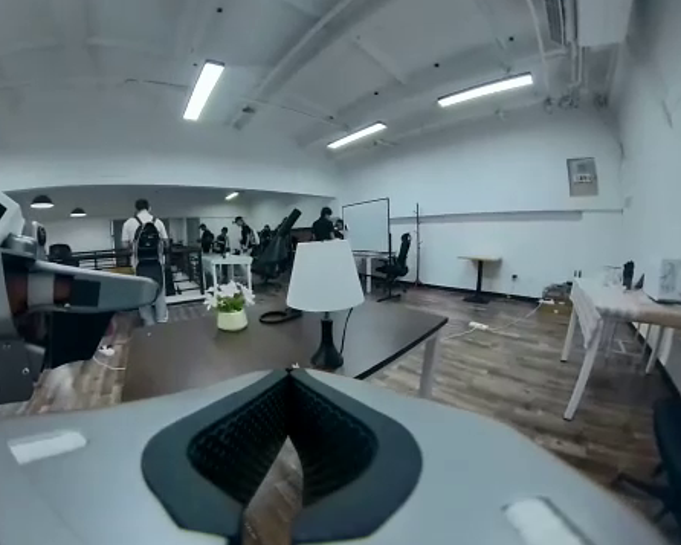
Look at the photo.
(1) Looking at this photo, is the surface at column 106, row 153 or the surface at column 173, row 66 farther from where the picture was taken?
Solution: the surface at column 106, row 153
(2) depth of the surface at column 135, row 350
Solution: 0.6 metres
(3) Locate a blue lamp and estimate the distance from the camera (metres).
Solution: No blue lamp in view, so I can't say.
